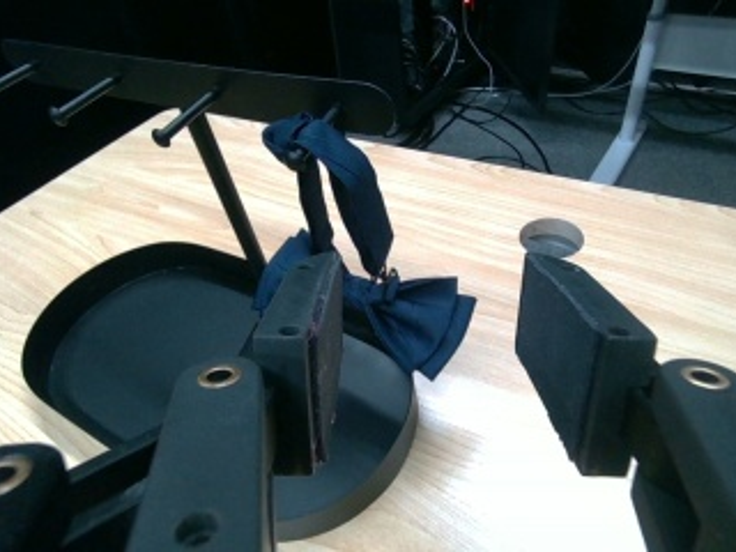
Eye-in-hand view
what depth is point (355, 226) at
Tell me briefly.
Approximately 21.7 cm.
how far behind point (286, 93), depth-wise, is point (380, 169)? Answer in a sentence.
Depth difference is 28.0 cm.
Tell me the distance from the viewpoint to point (249, 408). Answer in a sentence.
It's roughly 6.3 cm from the lens.
Looking at this photo, would you say point (26, 300) is nearer to the camera than point (8, 116)?
Yes.
In this photo, does point (428, 238) lie less than 30 cm from the point the shot was taken from?
No.
Distance of point (380, 169) relative to point (8, 116)? Tell me briefly.
roughly 82.7 cm
Point (355, 226) and point (428, 238): distance? Tell me briefly.
Straight line: 20.7 cm.
